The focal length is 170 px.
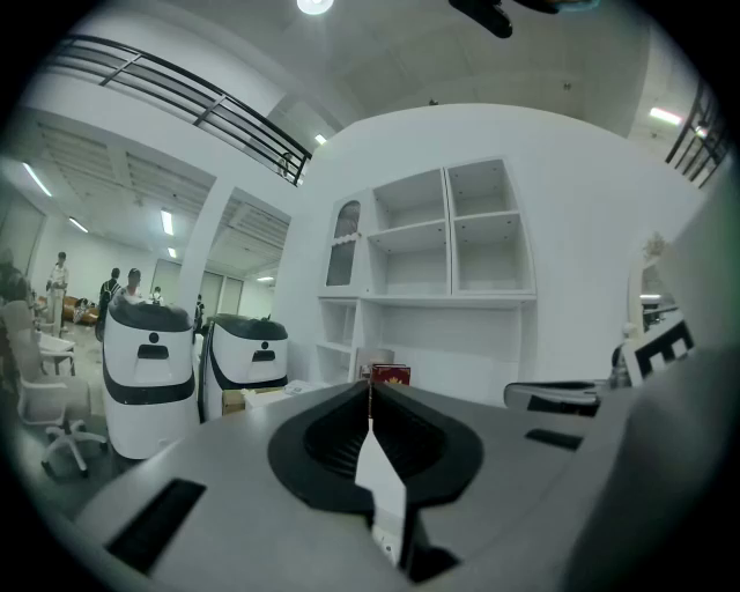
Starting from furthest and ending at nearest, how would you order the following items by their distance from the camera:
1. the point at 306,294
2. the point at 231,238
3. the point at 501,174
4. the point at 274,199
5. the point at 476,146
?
the point at 231,238 → the point at 274,199 → the point at 306,294 → the point at 476,146 → the point at 501,174

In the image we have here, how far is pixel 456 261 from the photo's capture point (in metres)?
0.630

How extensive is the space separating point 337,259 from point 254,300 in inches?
234.32

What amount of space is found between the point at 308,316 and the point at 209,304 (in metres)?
5.853

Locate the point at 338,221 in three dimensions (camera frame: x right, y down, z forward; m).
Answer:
(-0.195, -0.467, 1.046)

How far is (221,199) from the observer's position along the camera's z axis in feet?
4.533

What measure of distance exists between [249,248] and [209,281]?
289.0cm

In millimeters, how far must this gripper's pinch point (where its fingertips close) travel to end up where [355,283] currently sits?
758

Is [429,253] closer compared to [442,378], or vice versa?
[442,378]

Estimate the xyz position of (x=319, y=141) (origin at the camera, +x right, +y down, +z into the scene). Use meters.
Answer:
(-1.044, -3.263, 2.923)

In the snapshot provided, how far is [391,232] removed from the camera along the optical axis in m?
0.825

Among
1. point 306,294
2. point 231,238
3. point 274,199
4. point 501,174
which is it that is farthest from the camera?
point 231,238

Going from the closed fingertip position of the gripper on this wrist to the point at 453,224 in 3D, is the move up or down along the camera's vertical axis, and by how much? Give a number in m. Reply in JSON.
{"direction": "up", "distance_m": 0.343}

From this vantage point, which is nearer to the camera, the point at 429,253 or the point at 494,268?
the point at 494,268

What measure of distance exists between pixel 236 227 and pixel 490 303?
3648 millimetres

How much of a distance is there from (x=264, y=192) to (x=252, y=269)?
4.095 metres

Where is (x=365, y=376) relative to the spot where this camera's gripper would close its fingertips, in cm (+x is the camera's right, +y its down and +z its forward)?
(-2.2, 32.2, 65.3)

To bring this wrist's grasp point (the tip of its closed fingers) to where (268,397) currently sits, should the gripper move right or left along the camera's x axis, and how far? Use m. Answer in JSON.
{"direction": "left", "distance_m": 0.471}

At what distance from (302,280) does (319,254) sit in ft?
1.015

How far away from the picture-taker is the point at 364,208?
0.944 m

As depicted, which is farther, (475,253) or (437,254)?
(437,254)

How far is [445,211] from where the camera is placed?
677 millimetres

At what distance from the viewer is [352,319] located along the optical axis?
3.637 feet

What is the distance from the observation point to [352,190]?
4.892 ft

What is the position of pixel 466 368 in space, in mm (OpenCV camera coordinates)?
(458, 344, 724)

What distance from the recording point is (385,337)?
39.35 inches

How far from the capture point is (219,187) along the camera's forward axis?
133.7 centimetres
